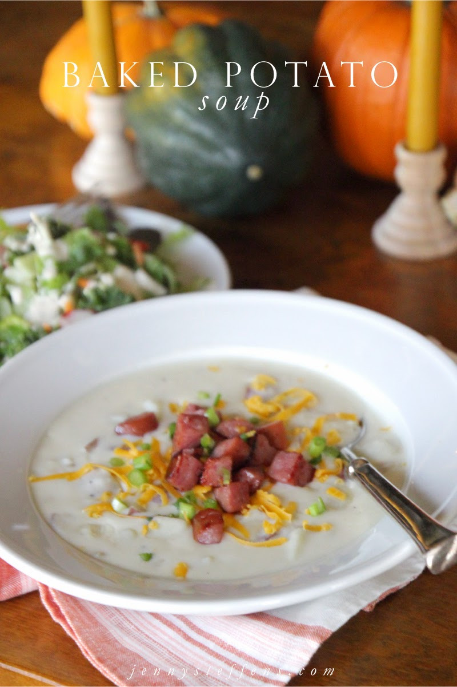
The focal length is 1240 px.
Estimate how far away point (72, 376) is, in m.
0.62
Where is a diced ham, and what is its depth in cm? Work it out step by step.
Location: (291, 468)
Opposite edges: (271, 464), (313, 474)
Apparent size = √((313 - 271)² + (474 - 464)²) = 43 px
Actual size ≈ 1.9 cm
Depth = focal length · actual size / apparent size = 1240 · 1.9 / 43 = 54.8 cm
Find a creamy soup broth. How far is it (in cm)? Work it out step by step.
Location: (176, 532)
Opposite edges: (33, 475), (403, 467)
Apparent size = √((403 - 33)² + (475 - 467)²) = 370 px
Actual size ≈ 16.4 cm
Depth = focal length · actual size / apparent size = 1240 · 16.4 / 370 = 55.0 cm
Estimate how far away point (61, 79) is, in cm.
95.8
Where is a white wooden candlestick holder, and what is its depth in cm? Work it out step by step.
Location: (108, 151)
Opposite edges: (106, 96), (108, 195)
Apparent size = √((108 - 106)² + (195 - 96)²) = 99 px
Actual size ≈ 7.1 cm
Depth = focal length · actual size / apparent size = 1240 · 7.1 / 99 = 88.9 cm
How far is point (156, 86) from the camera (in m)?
0.81
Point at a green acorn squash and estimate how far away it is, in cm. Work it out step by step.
Location: (225, 134)
Opposite edges: (184, 28), (259, 211)
Apparent size = √((259 - 184)² + (211 - 28)²) = 198 px
Actual size ≈ 12.7 cm
Depth = focal length · actual size / apparent size = 1240 · 12.7 / 198 = 79.5 cm
